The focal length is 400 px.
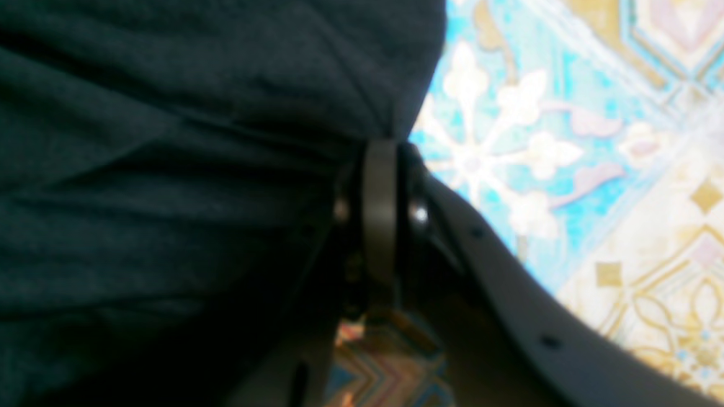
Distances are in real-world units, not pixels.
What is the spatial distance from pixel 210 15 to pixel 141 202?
0.057 m

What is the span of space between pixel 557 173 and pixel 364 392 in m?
0.090

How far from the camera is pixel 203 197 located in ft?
0.388

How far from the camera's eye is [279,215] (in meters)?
0.116

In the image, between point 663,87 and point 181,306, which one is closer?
point 663,87

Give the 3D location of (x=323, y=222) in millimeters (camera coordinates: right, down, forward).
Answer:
(-8, 4, 87)

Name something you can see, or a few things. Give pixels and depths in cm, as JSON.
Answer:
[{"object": "t-shirt", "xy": [142, 114], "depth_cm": 11.6}]

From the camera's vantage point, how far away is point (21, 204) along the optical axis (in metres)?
0.126

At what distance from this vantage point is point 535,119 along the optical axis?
0.357 feet

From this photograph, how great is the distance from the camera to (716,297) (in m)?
0.107

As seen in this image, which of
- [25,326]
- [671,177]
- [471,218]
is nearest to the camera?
[471,218]

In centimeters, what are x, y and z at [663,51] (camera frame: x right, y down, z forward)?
(8.2, -4.2, 10.1)

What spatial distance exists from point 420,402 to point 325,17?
11.8cm

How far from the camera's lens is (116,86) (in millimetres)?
117

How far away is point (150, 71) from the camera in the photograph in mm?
114

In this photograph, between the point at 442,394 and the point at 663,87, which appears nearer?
the point at 663,87

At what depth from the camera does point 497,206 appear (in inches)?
4.48
